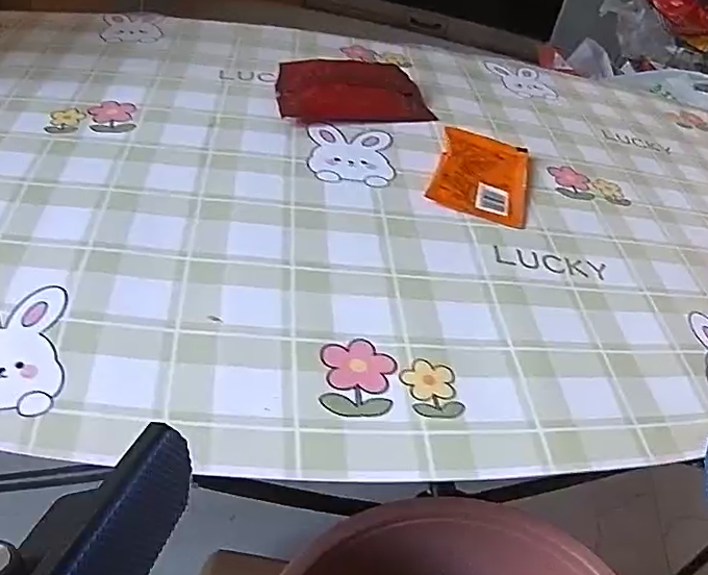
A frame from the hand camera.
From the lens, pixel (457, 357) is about 37.3 centimetres away.
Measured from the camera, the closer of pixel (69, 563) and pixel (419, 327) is pixel (69, 563).
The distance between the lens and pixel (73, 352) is 32.4 centimetres.
